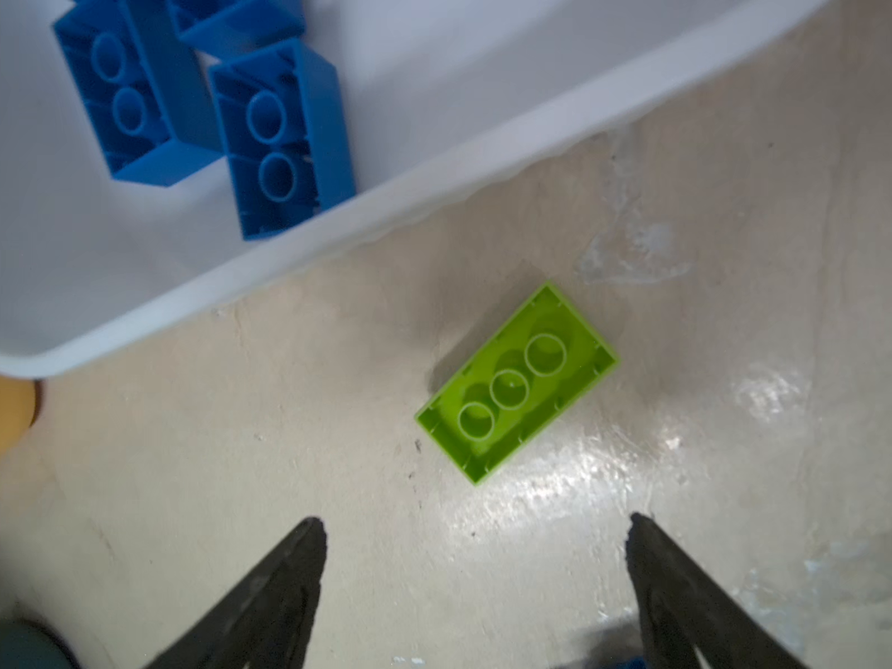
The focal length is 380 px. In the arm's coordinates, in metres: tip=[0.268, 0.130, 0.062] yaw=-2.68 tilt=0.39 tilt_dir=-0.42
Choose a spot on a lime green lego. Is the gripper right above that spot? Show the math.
Lime green lego: pixel (518, 382)
Spot straight below the gripper: (506, 469)
Error right in the picture ≈ 0.002 m
Error up in the picture ≈ 0.029 m
Picture right, in the arm's axes = (cos(yaw), sin(yaw)) = (cos(-2.68), sin(-2.68)) = (-0.895, -0.445)
Picture up, in the arm's axes = (-sin(yaw), cos(yaw)) = (0.445, -0.895)
Move = error right · picture right + error up · picture up = 0.002 · (-0.895, -0.445) + 0.029 · (0.445, -0.895) = (0.011, -0.027) m
New position = tip + move = (0.268, 0.130) + (0.011, -0.027) = (0.279, 0.103) m
Distance to move = √(0.011² + (-0.027)²) = 0.029 m
Lined up (within 0.02 m)? 0.029 ≥ 0.02, so no
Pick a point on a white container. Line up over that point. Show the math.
White container: pixel (354, 231)
Spot straight below the gripper: (506, 469)
Error right in the picture ≈ -0.018 m
Error up in the picture ≈ 0.071 m
Picture right, in the arm's axes = (cos(yaw), sin(yaw)) = (cos(-2.68), sin(-2.68)) = (-0.895, -0.445)
Picture up, in the arm's axes = (-sin(yaw), cos(yaw)) = (0.445, -0.895)
Move = error right · picture right + error up · picture up = -0.018 · (-0.895, -0.445) + 0.071 · (0.445, -0.895) = (0.048, -0.056) m
New position = tip + move = (0.268, 0.130) + (0.048, -0.056) = (0.316, 0.074) m
Distance to move = √(0.048² + (-0.056)²) = 0.074 m
Lined up already (within 0.02 m)? 0.074 ≥ 0.02, so no
